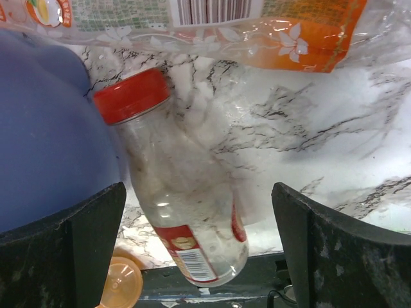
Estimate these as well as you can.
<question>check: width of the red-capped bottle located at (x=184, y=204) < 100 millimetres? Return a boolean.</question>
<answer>true</answer>
